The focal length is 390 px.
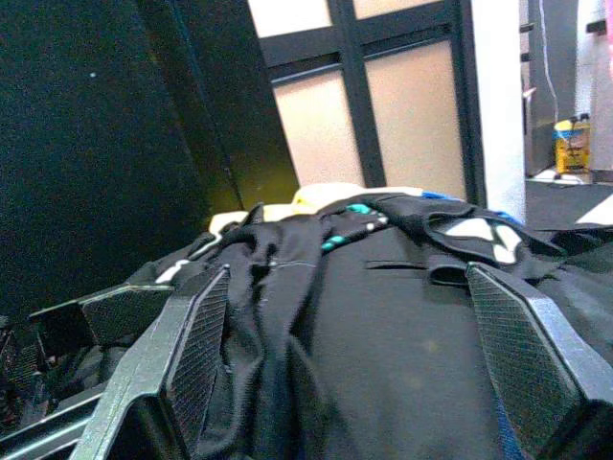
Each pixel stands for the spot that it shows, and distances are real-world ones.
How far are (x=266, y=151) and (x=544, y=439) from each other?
46.2 cm

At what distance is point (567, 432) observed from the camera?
0.234 feet

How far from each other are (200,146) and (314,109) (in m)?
0.458

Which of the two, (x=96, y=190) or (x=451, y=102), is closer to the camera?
(x=96, y=190)

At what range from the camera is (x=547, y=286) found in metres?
0.193

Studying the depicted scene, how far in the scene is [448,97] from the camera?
0.998 m

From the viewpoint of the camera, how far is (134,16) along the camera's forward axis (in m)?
0.394

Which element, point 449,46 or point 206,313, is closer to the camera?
point 206,313

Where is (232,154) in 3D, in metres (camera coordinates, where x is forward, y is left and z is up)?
(0.474, 0.090, 0.087)

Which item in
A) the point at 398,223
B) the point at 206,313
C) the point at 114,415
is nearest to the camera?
the point at 114,415

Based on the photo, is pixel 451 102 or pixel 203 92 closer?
pixel 203 92

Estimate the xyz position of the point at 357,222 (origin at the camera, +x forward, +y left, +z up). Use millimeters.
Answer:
(271, -36, 2)

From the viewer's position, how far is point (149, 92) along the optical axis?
409 millimetres

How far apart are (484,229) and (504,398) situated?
15.4 cm

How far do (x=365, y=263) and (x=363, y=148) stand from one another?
0.725m

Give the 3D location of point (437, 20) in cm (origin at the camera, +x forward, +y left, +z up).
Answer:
(94.5, -32.2, 50.5)

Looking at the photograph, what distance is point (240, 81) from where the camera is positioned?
1.545ft

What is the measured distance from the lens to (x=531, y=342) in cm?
8.1

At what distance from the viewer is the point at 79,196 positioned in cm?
38.2

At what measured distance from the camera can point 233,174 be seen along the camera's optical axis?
0.478 metres

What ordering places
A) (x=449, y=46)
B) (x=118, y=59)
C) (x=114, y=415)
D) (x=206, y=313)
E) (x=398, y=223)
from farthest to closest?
(x=449, y=46) > (x=118, y=59) > (x=398, y=223) > (x=206, y=313) > (x=114, y=415)

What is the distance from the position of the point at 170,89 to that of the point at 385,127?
2.018 feet

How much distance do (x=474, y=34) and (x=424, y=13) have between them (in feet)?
0.519
